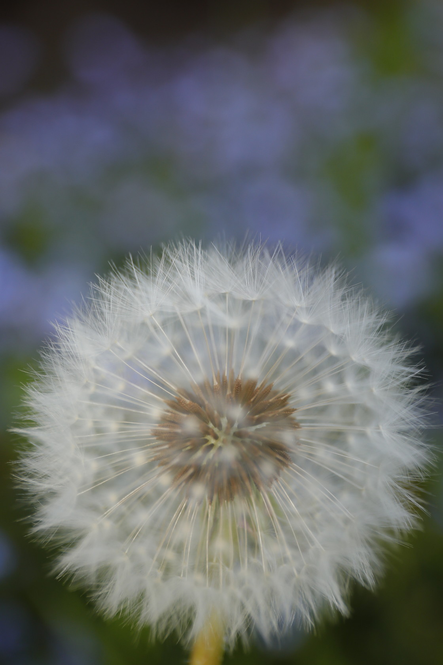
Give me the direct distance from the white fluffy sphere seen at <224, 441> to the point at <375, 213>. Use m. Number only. 0.045
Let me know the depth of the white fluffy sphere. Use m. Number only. 0.070
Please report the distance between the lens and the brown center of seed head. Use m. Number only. 0.070
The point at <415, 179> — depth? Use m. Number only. 0.098
